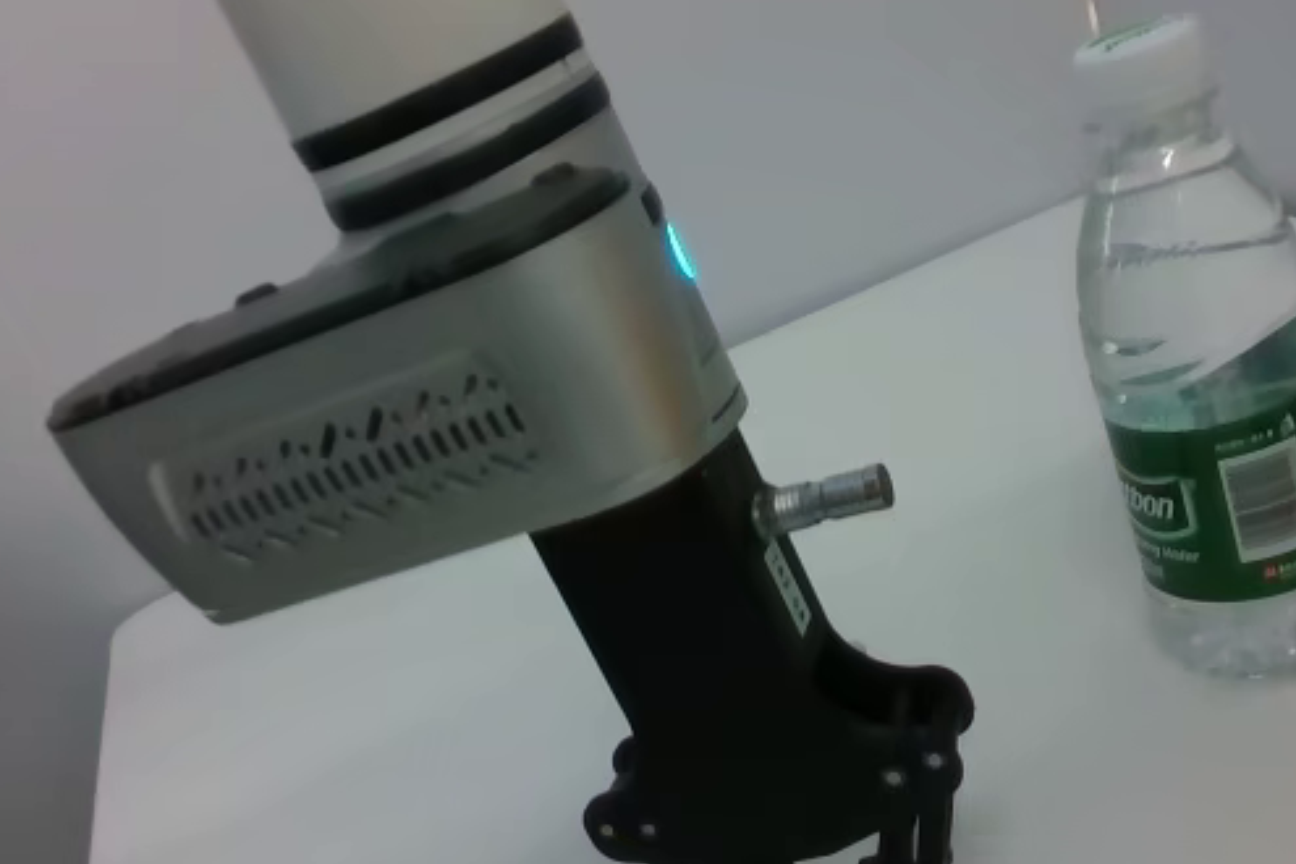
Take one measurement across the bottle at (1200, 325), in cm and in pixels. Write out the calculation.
True size ≈ 17.7 cm
Edges: (1131, 31), (1281, 670)
Size in pixels = √((1281 - 1131)² + (670 - 31)²) = 656 px
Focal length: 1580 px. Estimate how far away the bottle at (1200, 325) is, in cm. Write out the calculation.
Depth = focal length × true size / size in pixels = 1580 × 17.7 / 656 = 42.6 cm
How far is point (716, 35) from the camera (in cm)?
83.3
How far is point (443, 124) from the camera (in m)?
0.262
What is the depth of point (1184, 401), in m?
0.402
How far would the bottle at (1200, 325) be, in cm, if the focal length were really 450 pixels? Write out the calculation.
Depth = focal length × true size / size in pixels = 450 × 17.7 / 656 = 12.1 cm
